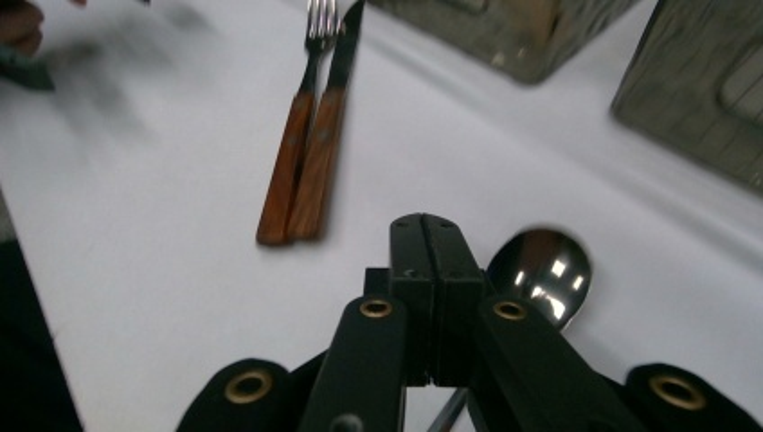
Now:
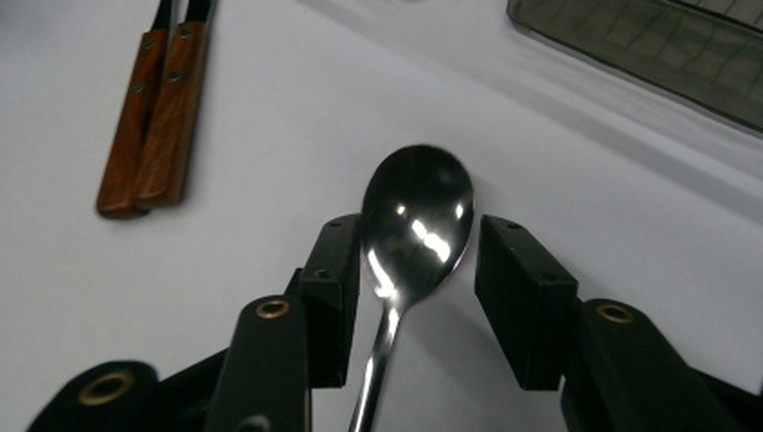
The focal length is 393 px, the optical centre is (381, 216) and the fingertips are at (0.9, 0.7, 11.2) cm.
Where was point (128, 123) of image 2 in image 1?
[283, 170]
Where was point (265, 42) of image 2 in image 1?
[392, 112]
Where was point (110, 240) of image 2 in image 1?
[262, 263]
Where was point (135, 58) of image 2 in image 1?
[288, 116]
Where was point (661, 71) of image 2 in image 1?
[754, 173]
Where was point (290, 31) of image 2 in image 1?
[414, 106]
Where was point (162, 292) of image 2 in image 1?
[304, 314]
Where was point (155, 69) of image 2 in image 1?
[304, 127]
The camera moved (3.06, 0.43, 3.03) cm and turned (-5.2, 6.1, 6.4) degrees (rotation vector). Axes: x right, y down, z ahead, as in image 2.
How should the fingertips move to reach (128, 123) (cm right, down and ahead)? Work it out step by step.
In image 1: (283, 170)
Lens distortion: small
With the camera's turn undone = (283, 170) rotated by (5.2, -6.1, -6.4) degrees = (229, 145)
Parallax in x = 229 - 128 = 101 px
Pixels from centre = 229 - 381 = -152 px
Depth = (focal length · move right - pixels from centre · move ahead) / parallax = (393 · 3.06 - (-152) · 3.03) / 101 = (1202.58 - (-460.56)) / 101 = 1663.14 / 101 = 16.5 cm
Right of the camera = (x - centre x) · depth / focal length = (128 - 381) · 16.5 / 393 = -10.6 cm
Down from the camera = (y - centre y) · depth / focal length = (123 - 216) · 16.5 / 393 = -3.9 cm
Offset = (right, down, depth) - fingertips = (-10.6, -3.9, 16.5) - (0.9, 0.7, 11.2) = (-11.5, -4.6, 5.3) cm
Between the fingers? no
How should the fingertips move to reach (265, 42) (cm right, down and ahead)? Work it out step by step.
In image 1: (392, 112)
Lens distortion: small
With the camera's turn undone = (392, 112) rotated by (5.2, -6.1, -6.4) degrees = (336, 74)
Parallax in x = 336 - 265 = 71 px
Pixels from centre = 336 - 381 = -45 px
Depth = (focal length · move right - pixels from centre · move ahead) / parallax = (393 · 3.06 - (-45) · 3.03) / 71 = (1202.58 - (-136.35)) / 71 = 1338.93 / 71 = 18.9 cm
Right of the camera = (x - centre x) · depth / focal length = (265 - 381) · 18.9 / 393 = -5.6 cm
Down from the camera = (y - centre y) · depth / focal length = (42 - 216) · 18.9 / 393 = -8.4 cm
Offset = (right, down, depth) - fingertips = (-5.6, -8.4, 18.9) - (0.9, 0.7, 11.2) = (-6.5, -9.1, 7.7) cm
Between the fingers? no
